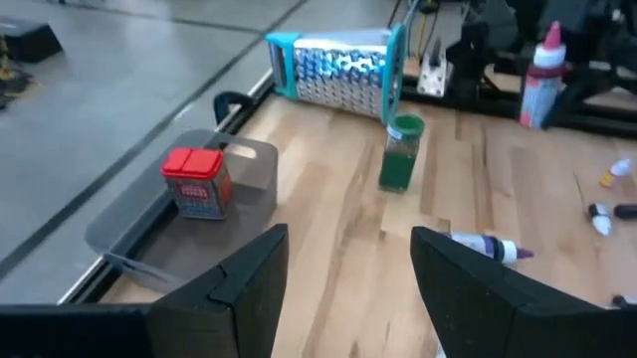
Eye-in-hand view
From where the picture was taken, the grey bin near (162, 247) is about 39.5 centimetres away.
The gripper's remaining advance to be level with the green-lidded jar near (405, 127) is 30.3 centimetres.
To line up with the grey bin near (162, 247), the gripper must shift left.
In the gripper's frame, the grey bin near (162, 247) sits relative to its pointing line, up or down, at 15.5 centimetres down.
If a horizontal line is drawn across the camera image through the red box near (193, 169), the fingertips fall below it.
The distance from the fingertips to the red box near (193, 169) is 30.5 centimetres.
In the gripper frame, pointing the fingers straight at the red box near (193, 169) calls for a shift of 15.7 centimetres left and 5.7 centimetres down.
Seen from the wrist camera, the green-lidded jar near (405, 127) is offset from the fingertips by 9.3 centimetres right.
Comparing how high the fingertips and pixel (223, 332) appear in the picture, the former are higher.
